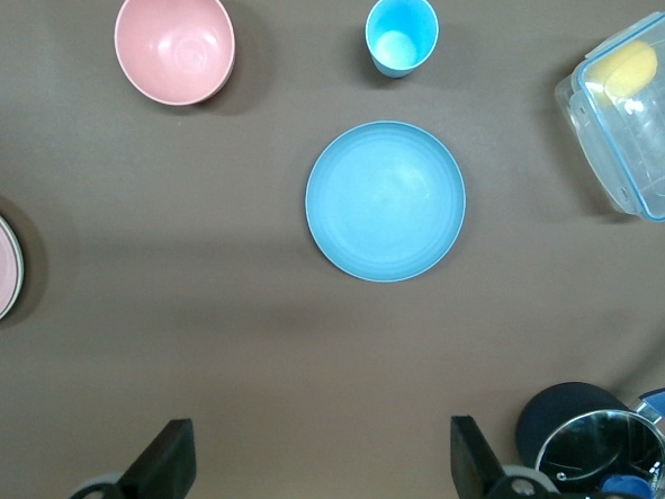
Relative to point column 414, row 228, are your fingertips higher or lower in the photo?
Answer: Lower
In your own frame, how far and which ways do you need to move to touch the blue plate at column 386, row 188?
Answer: Right: 5.8 centimeters / up: 11.0 centimeters / forward: 40.6 centimeters
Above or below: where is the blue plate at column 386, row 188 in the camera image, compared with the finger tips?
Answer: Above
